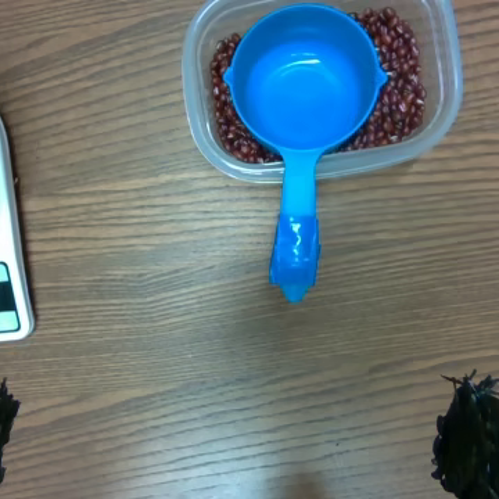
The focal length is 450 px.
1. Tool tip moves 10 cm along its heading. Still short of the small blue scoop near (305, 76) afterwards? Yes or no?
Yes
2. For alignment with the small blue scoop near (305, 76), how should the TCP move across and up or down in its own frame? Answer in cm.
4.8 cm right, then 5.0 cm up
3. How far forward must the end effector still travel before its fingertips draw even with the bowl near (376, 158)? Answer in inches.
Approximately 7.4 in
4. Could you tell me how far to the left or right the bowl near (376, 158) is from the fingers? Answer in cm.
8.3 cm right
